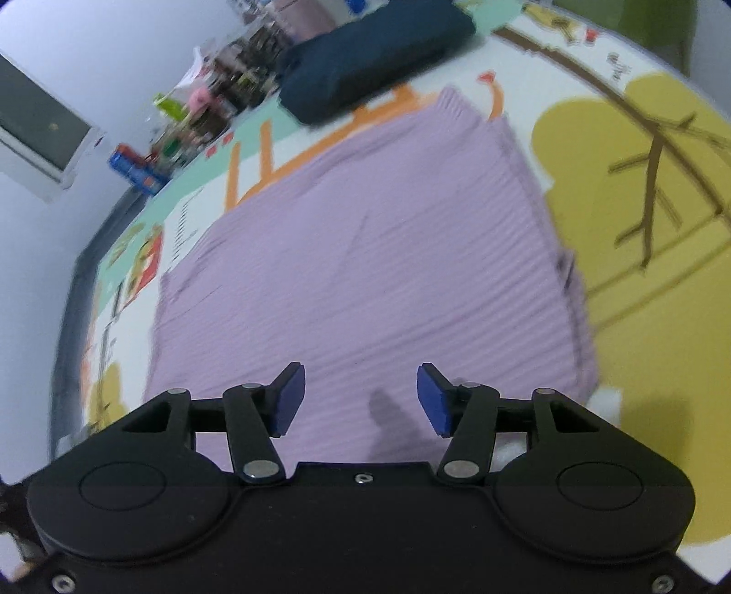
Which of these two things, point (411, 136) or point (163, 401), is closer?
point (163, 401)

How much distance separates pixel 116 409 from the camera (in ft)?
1.366

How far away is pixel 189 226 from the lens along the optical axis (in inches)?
20.15

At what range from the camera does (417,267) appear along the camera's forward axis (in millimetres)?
236

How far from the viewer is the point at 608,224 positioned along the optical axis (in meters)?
0.195

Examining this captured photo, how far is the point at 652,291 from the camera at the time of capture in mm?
165

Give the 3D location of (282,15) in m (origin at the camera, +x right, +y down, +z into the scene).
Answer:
(-0.168, -0.572, 0.506)

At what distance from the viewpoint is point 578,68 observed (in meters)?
0.255

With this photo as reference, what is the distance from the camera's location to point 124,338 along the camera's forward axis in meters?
0.476

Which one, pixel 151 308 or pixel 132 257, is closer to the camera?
pixel 151 308

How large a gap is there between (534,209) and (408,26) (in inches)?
13.26

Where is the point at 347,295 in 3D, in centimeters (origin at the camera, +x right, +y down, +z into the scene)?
(-1.3, 0.0, 25.7)

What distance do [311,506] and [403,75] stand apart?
1.516ft

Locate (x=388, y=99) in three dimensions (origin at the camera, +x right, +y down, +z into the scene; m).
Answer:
(0.030, -0.249, 0.382)

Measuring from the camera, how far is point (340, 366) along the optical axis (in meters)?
0.241

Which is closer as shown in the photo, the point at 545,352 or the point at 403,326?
the point at 545,352

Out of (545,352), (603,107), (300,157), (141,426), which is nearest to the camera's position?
(141,426)

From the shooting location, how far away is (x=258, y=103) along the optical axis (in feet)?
2.000

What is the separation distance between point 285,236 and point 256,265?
0.041 meters

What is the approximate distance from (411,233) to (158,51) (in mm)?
1400

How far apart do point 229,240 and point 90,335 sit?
63.6 cm

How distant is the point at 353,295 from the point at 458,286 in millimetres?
79

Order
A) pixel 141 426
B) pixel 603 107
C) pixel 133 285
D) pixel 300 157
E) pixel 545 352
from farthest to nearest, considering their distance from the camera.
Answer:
pixel 133 285 → pixel 300 157 → pixel 603 107 → pixel 545 352 → pixel 141 426
